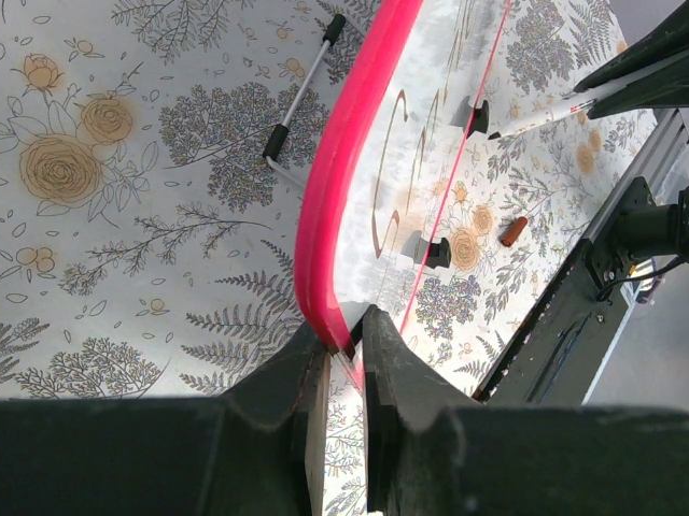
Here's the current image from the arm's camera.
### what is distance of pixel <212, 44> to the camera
~31.9 cm

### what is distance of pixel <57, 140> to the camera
~26.4 cm

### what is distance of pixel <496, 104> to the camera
~48.4 cm

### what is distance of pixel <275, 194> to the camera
~33.4 cm

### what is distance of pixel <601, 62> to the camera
~61.8 cm

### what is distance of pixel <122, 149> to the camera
~28.2 cm

